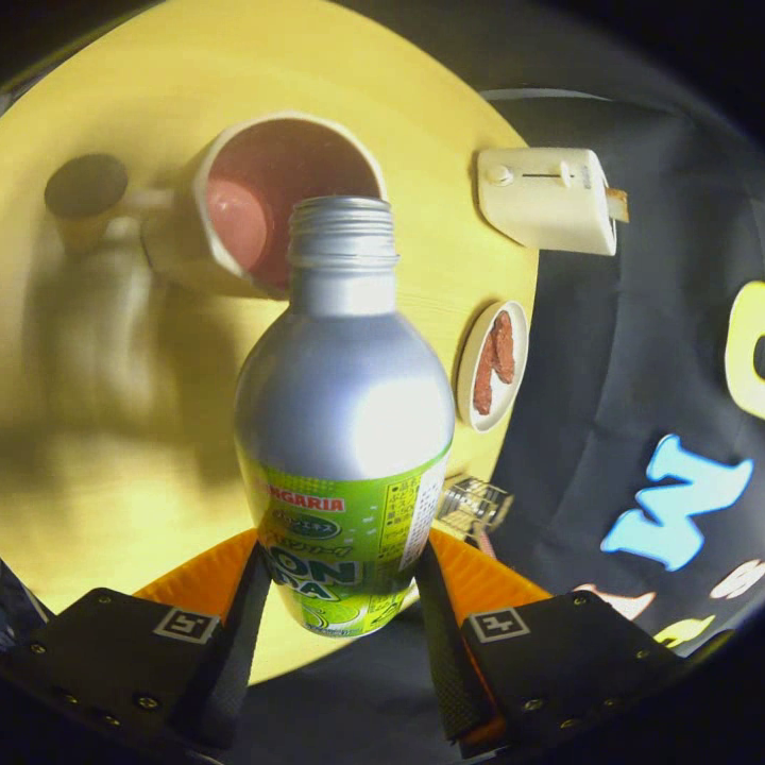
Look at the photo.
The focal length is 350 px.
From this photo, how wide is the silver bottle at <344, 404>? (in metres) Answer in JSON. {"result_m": 0.057}
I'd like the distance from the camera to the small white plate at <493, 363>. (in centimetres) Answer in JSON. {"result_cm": 47.1}
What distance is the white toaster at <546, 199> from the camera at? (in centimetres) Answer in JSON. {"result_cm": 28.4}
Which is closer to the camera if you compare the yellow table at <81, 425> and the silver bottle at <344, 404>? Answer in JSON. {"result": "silver bottle"}
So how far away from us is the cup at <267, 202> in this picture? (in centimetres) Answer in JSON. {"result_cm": 20.2}
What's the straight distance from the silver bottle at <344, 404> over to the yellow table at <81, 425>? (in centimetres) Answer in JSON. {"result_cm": 20.4}
